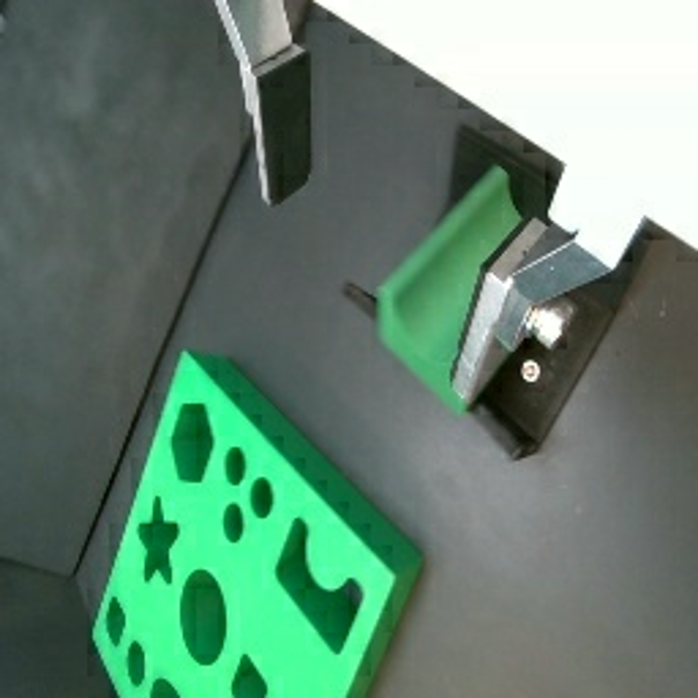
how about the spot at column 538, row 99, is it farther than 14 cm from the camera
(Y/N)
N
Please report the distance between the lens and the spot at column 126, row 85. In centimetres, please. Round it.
Seen from the camera, the spot at column 126, row 85 lies at a depth of 38 cm.
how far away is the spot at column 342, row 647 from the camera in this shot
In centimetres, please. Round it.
The depth of the spot at column 342, row 647 is 28 cm.
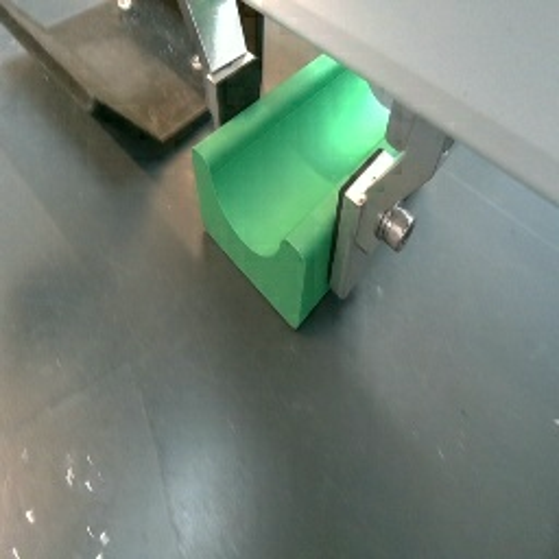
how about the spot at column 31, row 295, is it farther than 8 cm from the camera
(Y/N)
Y
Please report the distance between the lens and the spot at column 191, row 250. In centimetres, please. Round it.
Seen from the camera, the spot at column 191, row 250 lies at a depth of 15 cm.
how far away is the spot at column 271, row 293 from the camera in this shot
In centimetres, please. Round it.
The depth of the spot at column 271, row 293 is 14 cm.
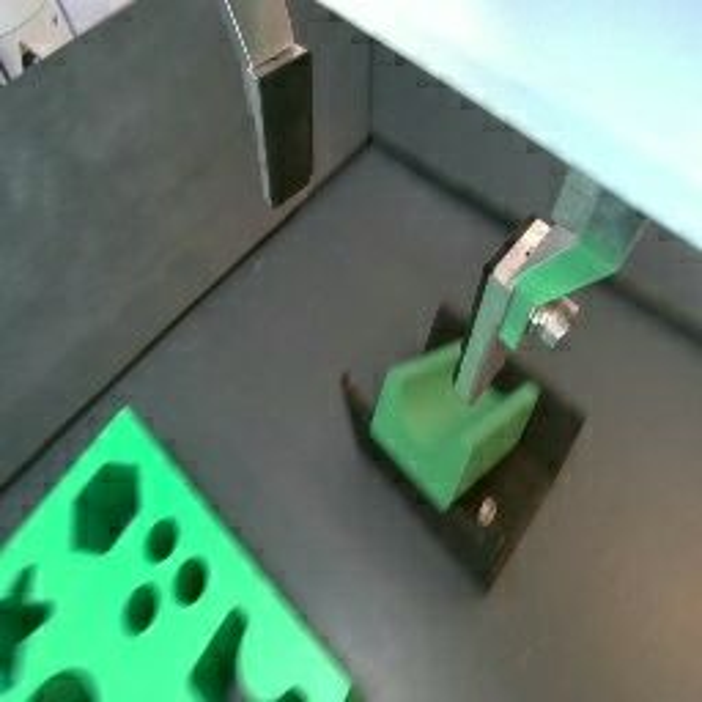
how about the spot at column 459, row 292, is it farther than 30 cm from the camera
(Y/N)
Y
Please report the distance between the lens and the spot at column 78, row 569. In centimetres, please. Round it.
Seen from the camera, the spot at column 78, row 569 lies at a depth of 28 cm.
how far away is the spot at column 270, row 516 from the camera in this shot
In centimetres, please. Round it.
The depth of the spot at column 270, row 516 is 32 cm.
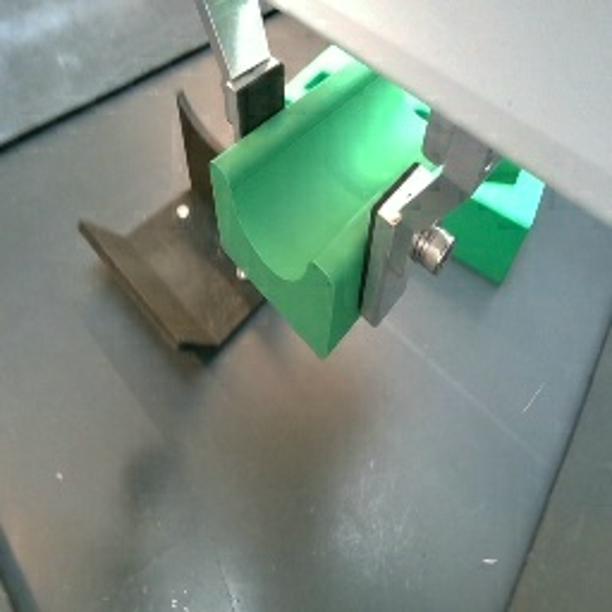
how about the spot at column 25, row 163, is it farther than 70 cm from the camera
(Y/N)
N
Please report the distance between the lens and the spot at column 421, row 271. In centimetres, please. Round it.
Seen from the camera, the spot at column 421, row 271 lies at a depth of 32 cm.
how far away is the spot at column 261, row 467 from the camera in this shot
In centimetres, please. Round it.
The depth of the spot at column 261, row 467 is 23 cm.
